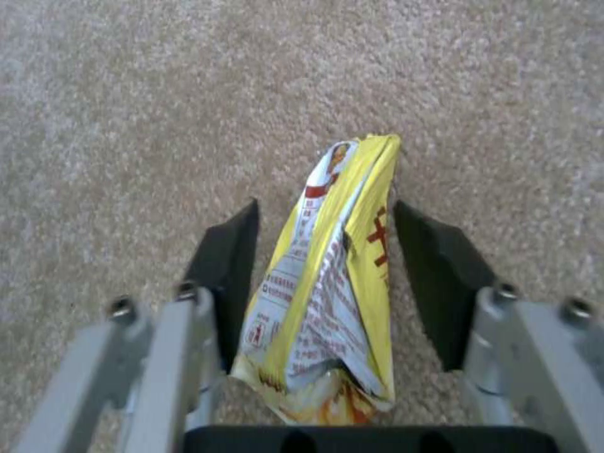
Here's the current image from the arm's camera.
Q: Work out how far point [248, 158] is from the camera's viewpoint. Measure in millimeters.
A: 175 mm
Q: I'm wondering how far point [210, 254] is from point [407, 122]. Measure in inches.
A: 4.6 in
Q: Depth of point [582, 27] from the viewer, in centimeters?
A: 15.6 cm
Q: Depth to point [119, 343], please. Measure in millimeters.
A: 72 mm
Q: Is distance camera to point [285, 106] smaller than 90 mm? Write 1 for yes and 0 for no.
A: 0
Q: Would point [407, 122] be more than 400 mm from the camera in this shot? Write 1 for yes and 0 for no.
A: 0
